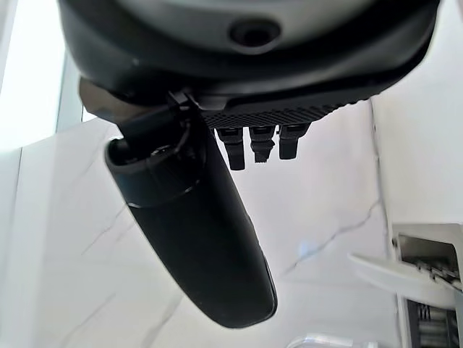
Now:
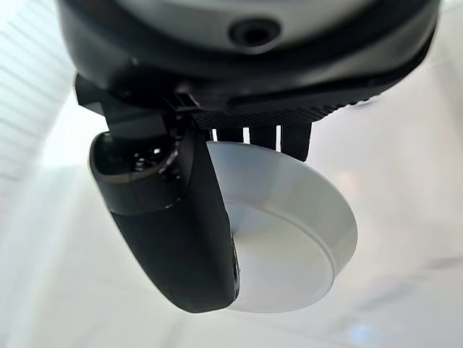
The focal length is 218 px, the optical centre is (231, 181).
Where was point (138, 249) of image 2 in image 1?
on the gripper
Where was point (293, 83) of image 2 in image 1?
on the gripper
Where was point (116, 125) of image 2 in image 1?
on the gripper
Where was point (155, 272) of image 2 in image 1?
on the gripper
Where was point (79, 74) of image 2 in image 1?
on the gripper
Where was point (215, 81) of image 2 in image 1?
on the gripper
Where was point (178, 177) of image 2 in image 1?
on the gripper
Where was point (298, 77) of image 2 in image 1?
on the gripper
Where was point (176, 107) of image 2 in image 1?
on the gripper
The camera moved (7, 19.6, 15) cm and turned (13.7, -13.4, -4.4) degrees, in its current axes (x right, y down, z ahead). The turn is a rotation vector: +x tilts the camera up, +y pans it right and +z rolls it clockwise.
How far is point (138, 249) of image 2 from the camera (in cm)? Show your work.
Same point in image 1: it moves with the camera, so can't triangulate
Depth by eye: about 6.9 cm
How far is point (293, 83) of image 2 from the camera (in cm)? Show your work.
Same point in image 1: it moves with the camera, so can't triangulate
Depth by eye: about 4.7 cm
